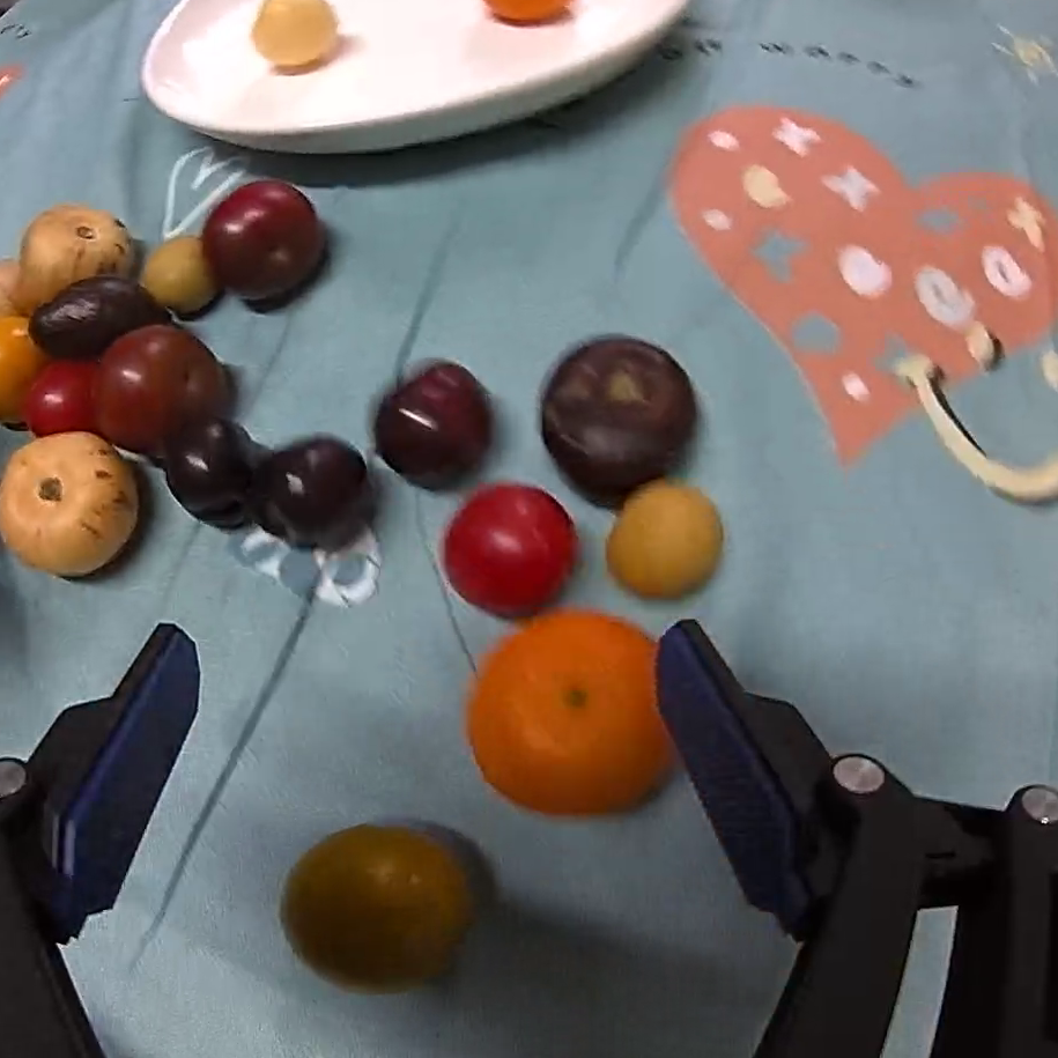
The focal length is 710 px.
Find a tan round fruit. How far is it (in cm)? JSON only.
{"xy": [668, 529], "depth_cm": 15.0}
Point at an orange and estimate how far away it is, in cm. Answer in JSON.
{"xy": [566, 727], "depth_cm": 12.5}
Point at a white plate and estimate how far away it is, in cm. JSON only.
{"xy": [424, 64], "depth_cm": 27.1}
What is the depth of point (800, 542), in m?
0.160
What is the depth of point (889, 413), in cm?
16.8
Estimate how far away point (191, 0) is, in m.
0.307
